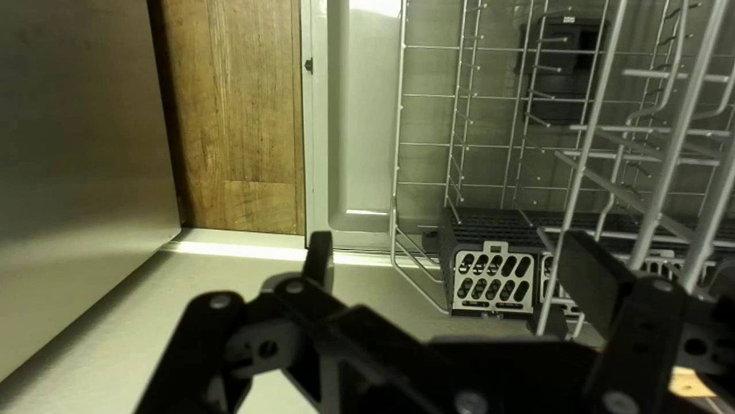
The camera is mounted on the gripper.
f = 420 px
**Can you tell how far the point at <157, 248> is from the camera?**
About 767 millimetres

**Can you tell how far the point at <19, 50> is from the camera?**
About 466 millimetres

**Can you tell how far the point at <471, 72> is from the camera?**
About 610 millimetres

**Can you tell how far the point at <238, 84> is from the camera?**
About 823 millimetres

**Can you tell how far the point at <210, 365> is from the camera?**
About 86 millimetres

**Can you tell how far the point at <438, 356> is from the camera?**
About 81 millimetres

